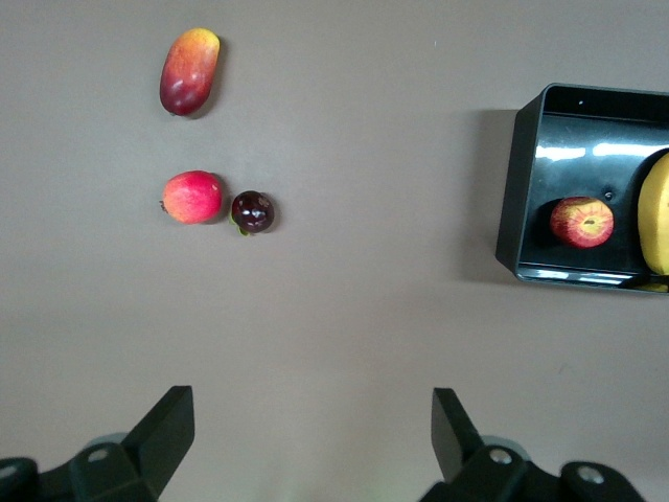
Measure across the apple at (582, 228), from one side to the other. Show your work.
Physical size ≈ 6.9 cm
Opposite edges: (582, 197), (582, 248)
Size in the image = 248 − 197 = 51 px
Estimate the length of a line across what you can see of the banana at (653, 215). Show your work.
Physical size ≈ 14.5 cm
Opposite edges: (653, 166), (653, 270)
Size in the image = 270 − 166 = 104 px
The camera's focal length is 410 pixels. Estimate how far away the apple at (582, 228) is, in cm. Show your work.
Depth = focal length × physical size / size in the image = 410 × 6.9 / 51 = 55.5 cm
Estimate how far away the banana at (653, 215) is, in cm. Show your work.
Depth = focal length × physical size / size in the image = 410 × 14.5 / 104 = 57.2 cm
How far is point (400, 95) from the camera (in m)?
0.58
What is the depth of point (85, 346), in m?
0.66
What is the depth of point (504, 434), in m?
0.65
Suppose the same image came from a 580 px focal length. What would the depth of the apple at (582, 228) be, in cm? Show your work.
Depth = focal length × physical size / size in the image = 580 × 6.9 / 51 = 78.5 cm
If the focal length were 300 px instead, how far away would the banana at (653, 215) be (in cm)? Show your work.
Depth = focal length × physical size / size in the image = 300 × 14.5 / 104 = 41.8 cm
